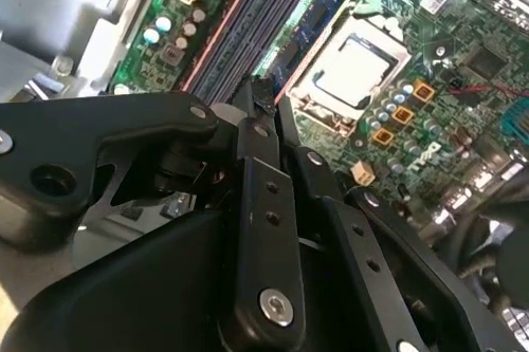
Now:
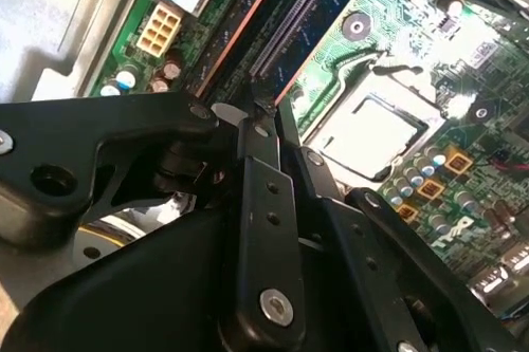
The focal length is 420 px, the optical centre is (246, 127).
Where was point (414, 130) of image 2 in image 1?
[387, 64]
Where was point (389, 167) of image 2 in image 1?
[369, 96]
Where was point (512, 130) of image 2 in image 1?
[465, 65]
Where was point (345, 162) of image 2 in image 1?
[333, 91]
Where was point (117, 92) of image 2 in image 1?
[157, 35]
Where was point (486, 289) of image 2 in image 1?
[454, 206]
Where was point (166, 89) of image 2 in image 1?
[193, 33]
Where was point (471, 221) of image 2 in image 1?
[438, 146]
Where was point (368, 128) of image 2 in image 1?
[351, 63]
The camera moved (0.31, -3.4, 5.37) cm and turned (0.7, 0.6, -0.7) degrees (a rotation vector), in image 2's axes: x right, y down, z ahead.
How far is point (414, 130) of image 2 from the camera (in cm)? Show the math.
Match in image 1: (387, 64)
Lens distortion: small
Corrected for the turn = (387, 64) rotated by (-0.7, -0.6, 0.7) degrees = (383, 71)
Shift in y = 71 − 130 = -59 px
Pixels from centre = 71 − 127 = -56 px
Depth = (focal length × move down − pixels from centre × move ahead) ÷ shift = (420 × (-3.4) − (-56) × 5.37) ÷ (-59) = (-1428 − (-300.72)) ÷ (-59) = -1127.28 ÷ (-59) = 19.1 cm
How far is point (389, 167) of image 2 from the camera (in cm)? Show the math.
Match in image 1: (369, 96)
Lens distortion: small
Corrected for the turn = (369, 96) rotated by (-0.7, -0.6, 0.7) degrees = (364, 103)
Shift in y = 103 − 167 = -64 px
Pixels from centre = 103 − 127 = -24 px
Depth = (focal length × move down − pixels from centre × move ahead) ÷ shift = (420 × (-3.4) − (-24) × 5.37) ÷ (-64) = (-1428 − (-128.88)) ÷ (-64) = -1299.12 ÷ (-64) = 20.3 cm
